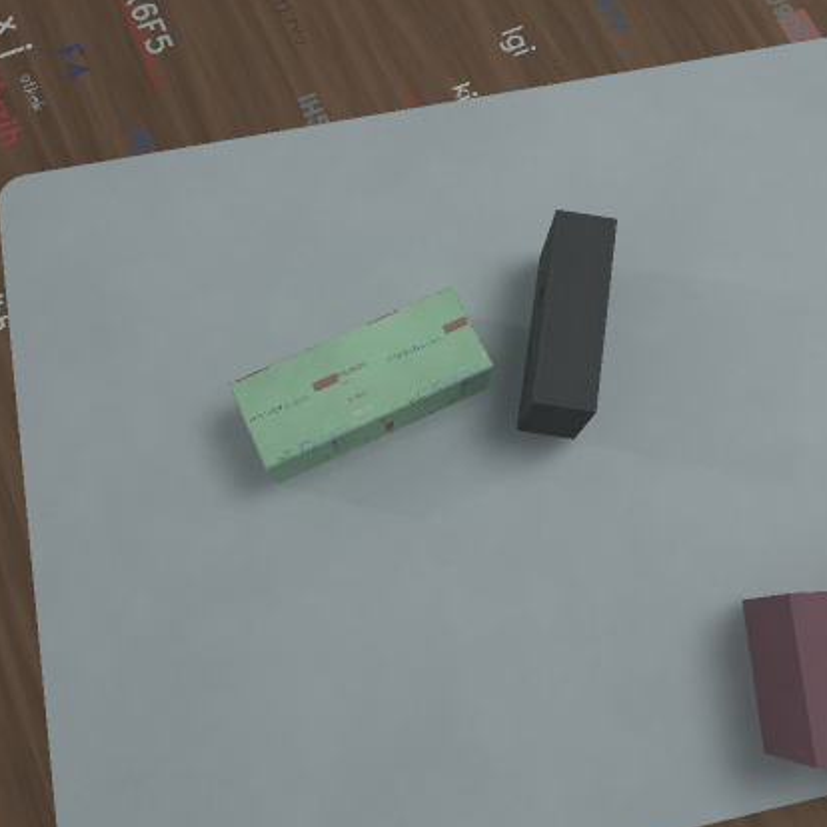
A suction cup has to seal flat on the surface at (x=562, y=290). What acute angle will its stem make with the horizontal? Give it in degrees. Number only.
90
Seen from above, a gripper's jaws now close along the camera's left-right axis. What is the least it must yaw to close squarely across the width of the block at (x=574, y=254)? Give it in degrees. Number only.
6
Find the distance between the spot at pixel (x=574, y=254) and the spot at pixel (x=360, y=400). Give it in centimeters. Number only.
10
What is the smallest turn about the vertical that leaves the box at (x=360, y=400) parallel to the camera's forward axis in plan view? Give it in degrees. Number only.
62
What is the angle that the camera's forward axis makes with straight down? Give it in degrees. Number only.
15
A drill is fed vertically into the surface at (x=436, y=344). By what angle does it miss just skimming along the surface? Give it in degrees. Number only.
90
